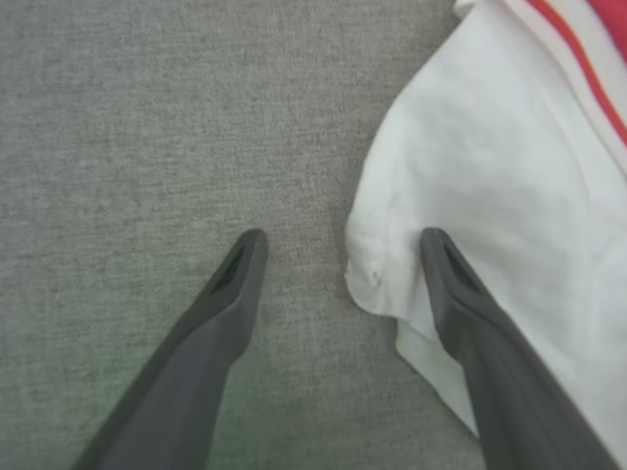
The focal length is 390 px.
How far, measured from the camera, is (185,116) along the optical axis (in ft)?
0.36

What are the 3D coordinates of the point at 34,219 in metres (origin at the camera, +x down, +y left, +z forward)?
(-0.004, 0.073, 0.103)

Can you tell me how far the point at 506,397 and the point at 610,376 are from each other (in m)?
0.07

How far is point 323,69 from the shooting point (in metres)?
0.11

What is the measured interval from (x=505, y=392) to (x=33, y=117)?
0.425 feet

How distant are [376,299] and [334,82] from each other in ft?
0.21

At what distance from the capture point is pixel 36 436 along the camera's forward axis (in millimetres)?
99

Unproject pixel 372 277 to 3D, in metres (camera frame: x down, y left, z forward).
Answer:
(0.011, -0.015, 0.101)

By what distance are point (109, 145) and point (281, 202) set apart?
0.162 ft

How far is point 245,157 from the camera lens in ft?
0.36

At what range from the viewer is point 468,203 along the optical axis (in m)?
0.10

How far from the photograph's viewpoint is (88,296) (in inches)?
4.02

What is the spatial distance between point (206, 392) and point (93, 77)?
91 millimetres

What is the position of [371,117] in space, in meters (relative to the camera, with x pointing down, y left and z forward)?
(-0.035, -0.017, 0.112)

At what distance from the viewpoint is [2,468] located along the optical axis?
9.8 centimetres

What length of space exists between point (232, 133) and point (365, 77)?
0.04m

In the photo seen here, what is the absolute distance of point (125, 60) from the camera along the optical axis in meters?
0.11

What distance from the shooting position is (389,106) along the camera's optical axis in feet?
0.37
